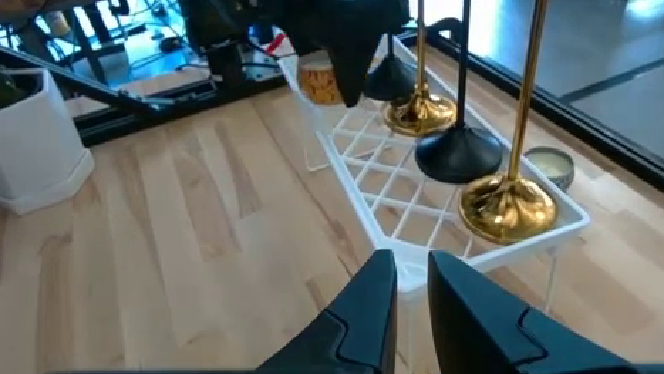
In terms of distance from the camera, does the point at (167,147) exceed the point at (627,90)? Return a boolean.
false
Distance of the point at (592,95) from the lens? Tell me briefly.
I'd say 2.27 meters.
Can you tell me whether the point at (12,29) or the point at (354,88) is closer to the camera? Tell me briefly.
The closer one is the point at (354,88).
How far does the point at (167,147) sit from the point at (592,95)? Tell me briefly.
2.26 meters or so.
